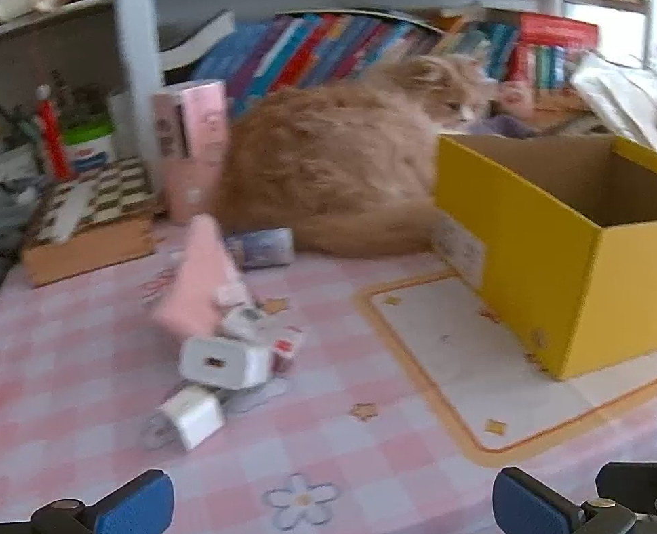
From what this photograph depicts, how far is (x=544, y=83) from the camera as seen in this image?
3.113 feet

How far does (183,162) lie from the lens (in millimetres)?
536

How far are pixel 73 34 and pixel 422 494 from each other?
36.73 inches

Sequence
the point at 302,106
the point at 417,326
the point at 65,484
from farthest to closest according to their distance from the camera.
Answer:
the point at 302,106 > the point at 417,326 > the point at 65,484

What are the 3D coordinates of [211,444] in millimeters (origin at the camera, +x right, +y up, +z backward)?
(-71, -105, -286)

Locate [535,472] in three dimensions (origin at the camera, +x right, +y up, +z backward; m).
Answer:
(0.119, -0.113, -0.253)

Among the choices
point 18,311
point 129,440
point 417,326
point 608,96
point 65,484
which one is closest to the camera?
point 65,484

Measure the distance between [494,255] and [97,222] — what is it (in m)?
0.388

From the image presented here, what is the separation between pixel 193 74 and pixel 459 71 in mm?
387

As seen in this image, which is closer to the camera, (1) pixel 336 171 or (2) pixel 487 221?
(2) pixel 487 221

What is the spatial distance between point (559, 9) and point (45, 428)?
1.275 meters

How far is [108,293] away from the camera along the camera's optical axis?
0.453m

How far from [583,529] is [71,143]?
0.801 metres

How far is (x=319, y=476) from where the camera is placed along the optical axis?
0.858 ft

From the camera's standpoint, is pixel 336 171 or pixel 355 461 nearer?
pixel 355 461

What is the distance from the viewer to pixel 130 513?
3.94 inches

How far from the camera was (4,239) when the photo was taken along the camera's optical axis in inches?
20.14

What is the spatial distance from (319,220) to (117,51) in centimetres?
62.3

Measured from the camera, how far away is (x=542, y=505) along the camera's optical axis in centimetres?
9.7

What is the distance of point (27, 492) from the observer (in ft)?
0.818

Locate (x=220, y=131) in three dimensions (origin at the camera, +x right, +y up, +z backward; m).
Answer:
(-0.119, 0.153, -0.546)

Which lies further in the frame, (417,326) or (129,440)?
(417,326)
